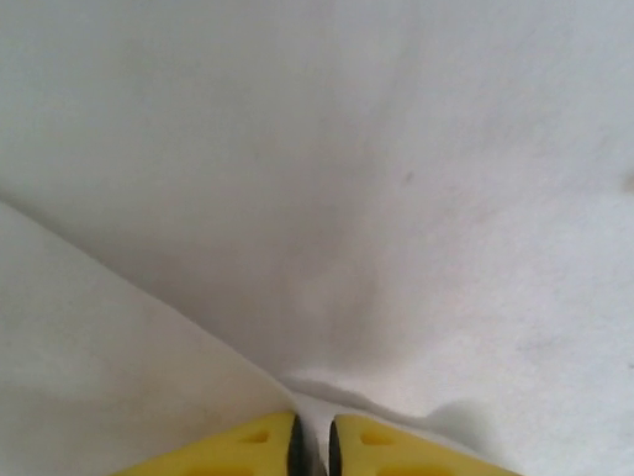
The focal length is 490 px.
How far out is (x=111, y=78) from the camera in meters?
0.077

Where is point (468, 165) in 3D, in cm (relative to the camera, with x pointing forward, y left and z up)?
(8.9, -2.8, 1.3)

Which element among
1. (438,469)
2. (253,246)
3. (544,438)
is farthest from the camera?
(544,438)

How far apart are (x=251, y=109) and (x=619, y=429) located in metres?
0.121

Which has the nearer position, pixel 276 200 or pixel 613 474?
pixel 276 200

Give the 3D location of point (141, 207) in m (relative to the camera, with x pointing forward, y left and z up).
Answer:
(0.085, 0.031, 0.005)

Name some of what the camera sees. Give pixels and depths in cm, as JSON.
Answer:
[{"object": "cloth", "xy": [443, 206], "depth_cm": 9.2}]

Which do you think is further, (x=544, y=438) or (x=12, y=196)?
(x=544, y=438)

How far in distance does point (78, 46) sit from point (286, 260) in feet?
0.161

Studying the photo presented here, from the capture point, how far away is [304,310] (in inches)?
3.81

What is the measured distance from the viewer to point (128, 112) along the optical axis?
79mm

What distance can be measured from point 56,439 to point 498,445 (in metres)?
0.104

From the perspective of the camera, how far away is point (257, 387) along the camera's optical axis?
99mm

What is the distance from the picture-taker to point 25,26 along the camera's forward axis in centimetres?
7.3

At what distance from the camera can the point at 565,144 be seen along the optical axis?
9.1 centimetres

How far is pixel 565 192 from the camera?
9.4 cm

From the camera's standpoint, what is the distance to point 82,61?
0.250 feet
